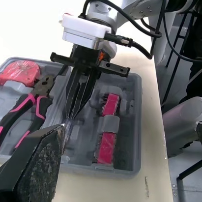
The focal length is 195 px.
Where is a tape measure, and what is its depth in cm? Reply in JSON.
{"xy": [17, 73], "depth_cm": 31.6}
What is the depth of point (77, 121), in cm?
27.0
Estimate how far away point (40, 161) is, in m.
0.069
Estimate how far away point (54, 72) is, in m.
0.333
